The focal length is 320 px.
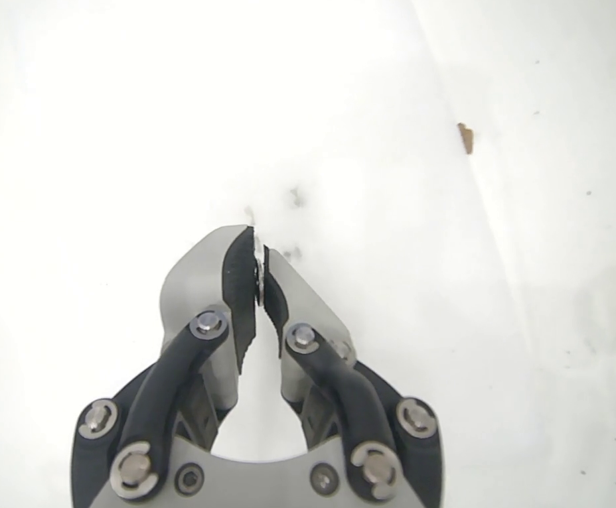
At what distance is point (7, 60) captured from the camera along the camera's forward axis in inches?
6.29

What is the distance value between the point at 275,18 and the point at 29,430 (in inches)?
10.85

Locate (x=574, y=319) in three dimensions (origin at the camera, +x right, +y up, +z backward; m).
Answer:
(0.120, -0.030, -0.151)

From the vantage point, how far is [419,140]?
0.493 ft

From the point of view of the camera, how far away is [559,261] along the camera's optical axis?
0.15 meters

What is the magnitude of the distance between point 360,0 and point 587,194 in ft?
0.45

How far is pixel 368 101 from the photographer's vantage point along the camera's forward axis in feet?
0.49

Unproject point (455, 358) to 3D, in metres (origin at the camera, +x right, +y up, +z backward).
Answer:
(0.068, -0.048, -0.153)

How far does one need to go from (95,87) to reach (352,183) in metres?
0.15

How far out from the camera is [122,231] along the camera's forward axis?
16.0 cm

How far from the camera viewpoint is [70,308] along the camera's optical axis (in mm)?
163

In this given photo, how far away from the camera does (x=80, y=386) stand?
16.4cm

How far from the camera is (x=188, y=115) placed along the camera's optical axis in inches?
6.11

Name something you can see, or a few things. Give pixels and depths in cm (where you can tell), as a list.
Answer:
- desk (64, 68): 15.8 cm
- thin key (261, 275)

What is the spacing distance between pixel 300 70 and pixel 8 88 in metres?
0.17
